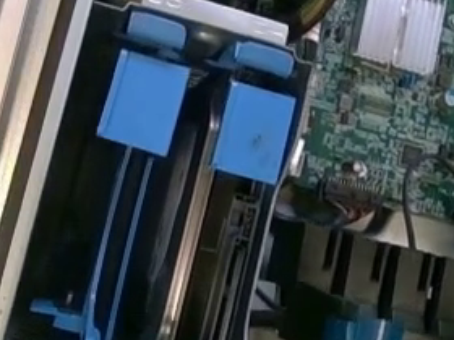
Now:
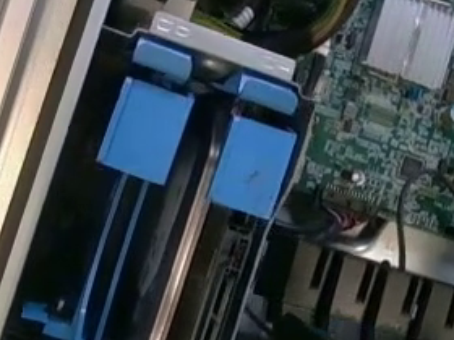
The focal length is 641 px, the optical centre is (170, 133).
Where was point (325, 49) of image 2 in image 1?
[315, 35]
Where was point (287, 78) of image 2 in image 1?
[281, 42]
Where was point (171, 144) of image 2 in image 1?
[170, 115]
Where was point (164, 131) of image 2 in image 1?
[163, 102]
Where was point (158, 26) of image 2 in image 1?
out of view
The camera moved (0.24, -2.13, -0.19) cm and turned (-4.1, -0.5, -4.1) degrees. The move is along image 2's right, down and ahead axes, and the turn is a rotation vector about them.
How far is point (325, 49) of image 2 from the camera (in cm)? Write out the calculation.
Same point in image 1: (315, 35)
Lens distortion: small
With the camera's turn undone = (315, 35) rotated by (4.1, 0.5, 4.1) degrees = (331, -2)
Shift in y = -2 − 49 = -51 px
Pixels from centre = -2 − 133 = -135 px
Depth = (focal length × move down − pixels from centre × move ahead) / shift = (641 × (-2.13) − (-135) × (-0.19)) / (-51) = (-1365.33 − 25.65) / (-51) = -1390.98 / (-51) = 27.3 cm
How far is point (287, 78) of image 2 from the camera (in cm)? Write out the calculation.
Same point in image 1: (281, 42)
Lens distortion: small
With the camera's turn undone = (281, 42) rotated by (4.1, 0.5, 4.1) degrees = (296, 3)
Shift in y = 3 − 78 = -75 px
Pixels from centre = 3 − 133 = -130 px
Depth = (focal length × move down − pixels from centre × move ahead) / shift = (641 × (-2.13) − (-130) × (-0.19)) / (-75) = (-1365.33 − 24.7) / (-75) = -1390.03 / (-75) = 18.5 cm
